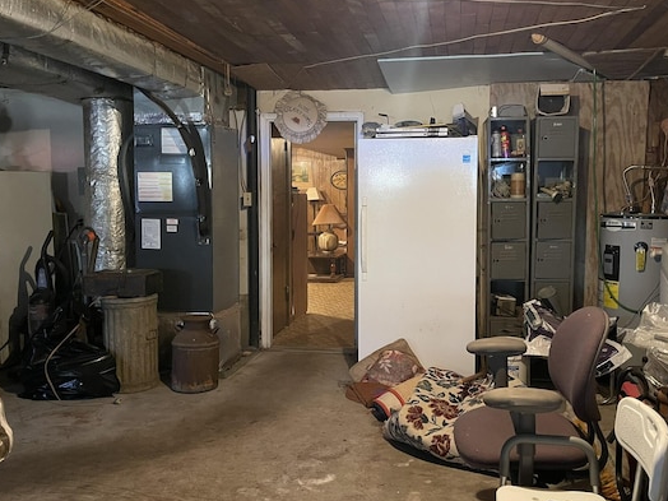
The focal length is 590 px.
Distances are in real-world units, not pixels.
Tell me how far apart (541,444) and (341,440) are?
1.55m

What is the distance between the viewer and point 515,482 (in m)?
2.19

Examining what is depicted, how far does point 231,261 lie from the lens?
15.9 feet

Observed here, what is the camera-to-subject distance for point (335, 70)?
442 centimetres

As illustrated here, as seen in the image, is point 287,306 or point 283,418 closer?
point 283,418

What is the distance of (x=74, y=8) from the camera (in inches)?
115

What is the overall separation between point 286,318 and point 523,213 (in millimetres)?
2666

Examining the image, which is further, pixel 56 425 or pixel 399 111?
pixel 399 111

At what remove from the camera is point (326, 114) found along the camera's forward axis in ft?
16.4

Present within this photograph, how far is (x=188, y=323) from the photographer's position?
13.6 ft

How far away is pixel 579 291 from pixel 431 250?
57.4 inches

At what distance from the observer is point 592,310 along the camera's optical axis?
2109mm

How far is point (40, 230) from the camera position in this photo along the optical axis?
494cm

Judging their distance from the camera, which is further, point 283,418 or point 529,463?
point 283,418

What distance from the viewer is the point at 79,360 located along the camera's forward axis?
3.91 meters

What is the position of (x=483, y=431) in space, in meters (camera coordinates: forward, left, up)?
(2.15, -0.55, -0.66)

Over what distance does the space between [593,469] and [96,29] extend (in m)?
3.04

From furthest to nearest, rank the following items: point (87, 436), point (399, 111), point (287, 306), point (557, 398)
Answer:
point (287, 306), point (399, 111), point (87, 436), point (557, 398)

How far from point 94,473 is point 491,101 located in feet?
12.3

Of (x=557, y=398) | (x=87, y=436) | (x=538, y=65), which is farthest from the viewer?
(x=538, y=65)

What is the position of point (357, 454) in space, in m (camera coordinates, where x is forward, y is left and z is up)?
(3.09, -0.12, -1.06)

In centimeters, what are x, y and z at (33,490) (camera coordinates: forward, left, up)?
(276, 136, -108)

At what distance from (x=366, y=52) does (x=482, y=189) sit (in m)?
1.47
